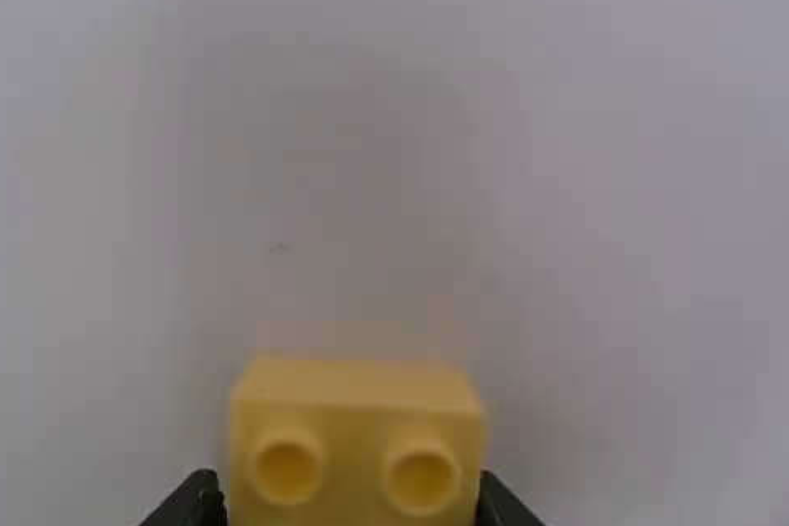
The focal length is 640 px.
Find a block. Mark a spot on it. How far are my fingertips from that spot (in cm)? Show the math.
Where the fingertips would meet: at (339, 507), depth ≈ 9.5 cm
Block: at (357, 457), depth ≈ 7.9 cm
Ahead = object depth − fingertip depth = 7.9 − 9.5 = -1.6 cm
Right of the fingertips ≈ 0.2 cm
Down from the fingertips ≈ -1.2 cm
Straight-line distance = √(ahead² + right² + down²) = √((-1.6)² + 0.2² + (-1.2)²) = 2.0 cm
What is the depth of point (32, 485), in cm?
10.4
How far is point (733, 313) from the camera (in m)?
0.096
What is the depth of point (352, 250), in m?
0.097
